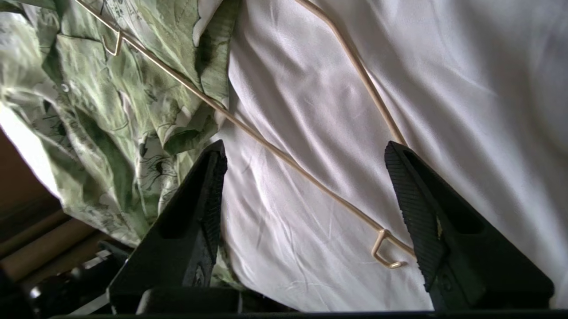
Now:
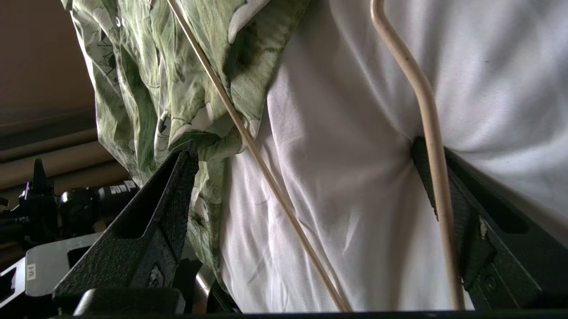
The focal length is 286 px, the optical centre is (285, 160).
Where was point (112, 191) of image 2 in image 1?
[87, 266]
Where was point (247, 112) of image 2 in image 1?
[218, 94]
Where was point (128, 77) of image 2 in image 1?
[89, 132]
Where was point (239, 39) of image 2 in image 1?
[200, 43]
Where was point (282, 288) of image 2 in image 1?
[283, 224]
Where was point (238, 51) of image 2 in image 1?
[200, 53]
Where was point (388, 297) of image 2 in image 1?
[344, 162]
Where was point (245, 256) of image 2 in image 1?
[247, 224]
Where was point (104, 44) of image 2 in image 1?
[49, 116]
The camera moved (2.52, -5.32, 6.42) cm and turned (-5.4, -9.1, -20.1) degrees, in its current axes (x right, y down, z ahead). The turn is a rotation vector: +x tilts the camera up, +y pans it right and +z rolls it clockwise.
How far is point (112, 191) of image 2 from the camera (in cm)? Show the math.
In image 1: (87, 266)
Lens distortion: small
With the camera's turn undone = (87, 266) rotated by (5.4, 9.1, 20.1) degrees = (134, 170)
Parallax in x = 134 - 112 = 22 px
Pixels from centre = 134 - 285 = -151 px
Depth = (focal length * move right - pixels from centre * move ahead) / parallax = (286 * 2.52 - (-151) * 6.42) / 22 = (720.72 - (-969.42)) / 22 = 1690.14 / 22 = 76.8 cm
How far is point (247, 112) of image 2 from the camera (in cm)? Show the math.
In image 1: (218, 94)
Lens distortion: small
With the camera's turn undone = (218, 94) rotated by (5.4, 9.1, 20.1) degrees = (294, 55)
Parallax in y = 55 - 112 = -57 px
Pixels from centre = 55 - 160 = -105 px
Depth = (focal length * move down - pixels from centre * move ahead) / parallax = (286 * (-5.32) - (-105) * 6.42) / (-57) = (-1521.52 - (-674.1)) / (-57) = -847.42 / (-57) = 14.9 cm
